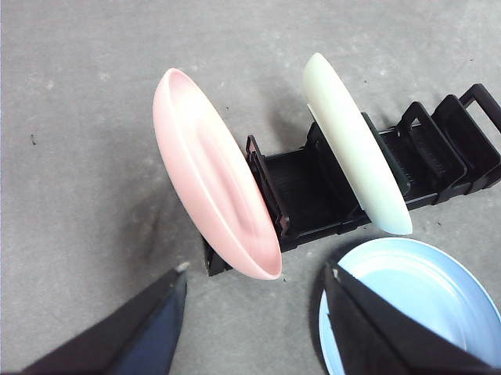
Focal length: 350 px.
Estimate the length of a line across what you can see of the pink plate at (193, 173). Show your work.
Actual span ≈ 16.3 cm
Edge pixels: (163, 76), (259, 278)
Span in pixels = sqrt((259 - 163)^2 + (278 - 76)^2) = 224 px
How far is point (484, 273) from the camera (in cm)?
42.9
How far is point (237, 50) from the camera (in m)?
0.540
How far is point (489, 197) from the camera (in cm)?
48.3
